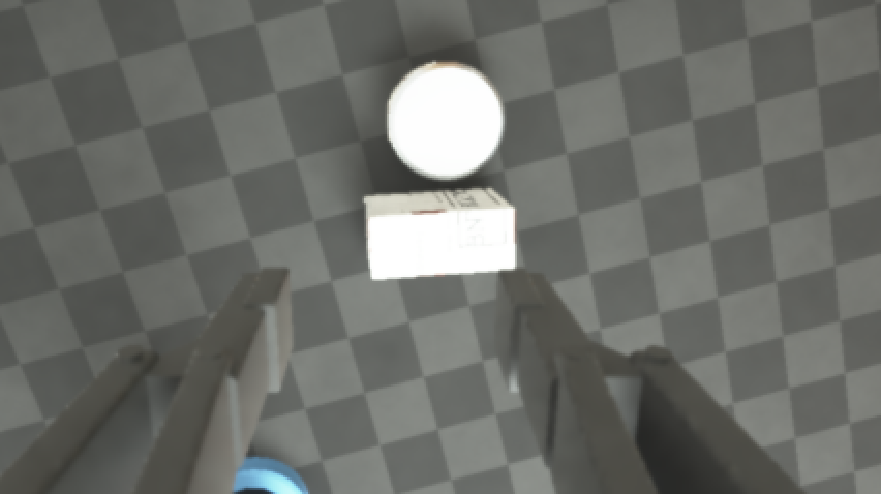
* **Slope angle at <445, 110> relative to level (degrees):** 0
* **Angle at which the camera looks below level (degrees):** 71
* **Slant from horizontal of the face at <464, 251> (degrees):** 0
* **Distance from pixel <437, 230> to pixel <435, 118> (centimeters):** 8.2
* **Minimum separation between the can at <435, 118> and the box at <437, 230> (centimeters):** 1.5
